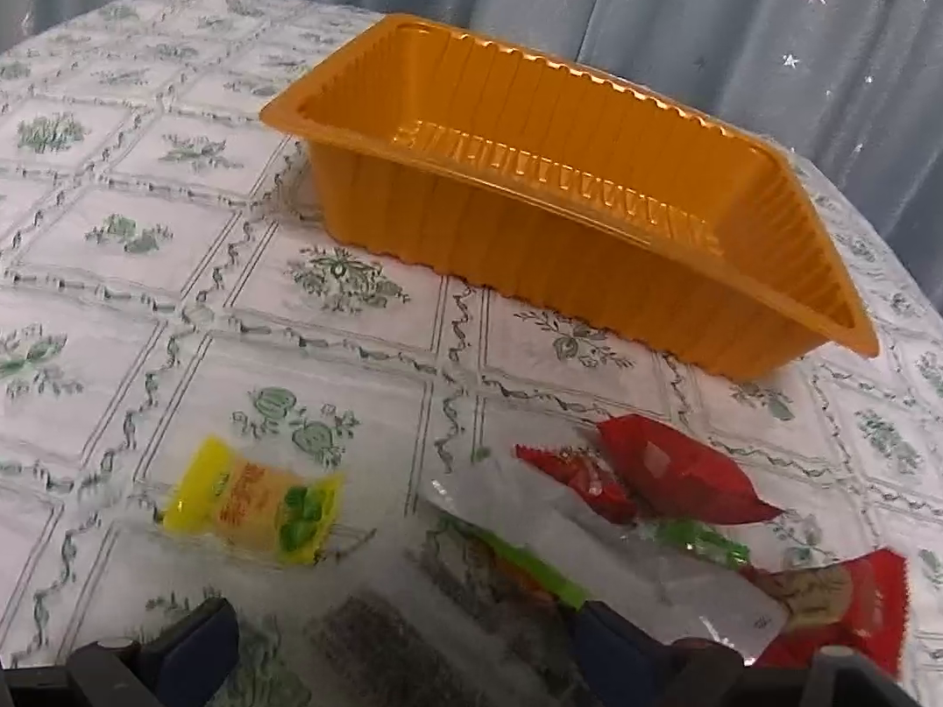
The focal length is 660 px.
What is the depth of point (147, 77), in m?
0.37
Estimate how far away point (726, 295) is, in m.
0.23
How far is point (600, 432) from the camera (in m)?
0.22
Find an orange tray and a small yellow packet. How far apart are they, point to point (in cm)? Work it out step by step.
Orange tray: at (506, 215), depth ≈ 23.4 cm
Small yellow packet: at (258, 508), depth ≈ 17.6 cm
Difference across the image ≈ 13.0 cm
Depth difference = 23.4 - 17.6 = 5.8 cm
Distance = √(difference across the image² + depth difference²) = √(13.0² + 5.8²) = 14.2 cm
